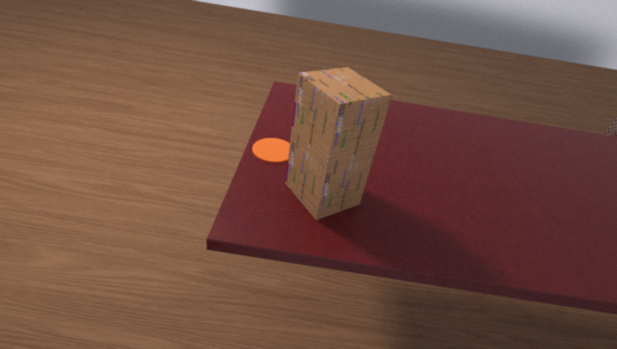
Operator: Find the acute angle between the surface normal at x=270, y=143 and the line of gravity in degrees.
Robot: 0 degrees
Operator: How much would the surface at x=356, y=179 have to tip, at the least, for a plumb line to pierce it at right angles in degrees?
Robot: 90 degrees
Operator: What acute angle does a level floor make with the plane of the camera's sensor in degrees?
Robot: 53 degrees
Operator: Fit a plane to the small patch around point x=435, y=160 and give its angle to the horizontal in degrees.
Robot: 0 degrees
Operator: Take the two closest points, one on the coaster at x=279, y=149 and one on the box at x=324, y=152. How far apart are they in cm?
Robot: 7.0 centimetres
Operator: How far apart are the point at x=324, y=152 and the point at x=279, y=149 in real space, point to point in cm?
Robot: 27.3 centimetres
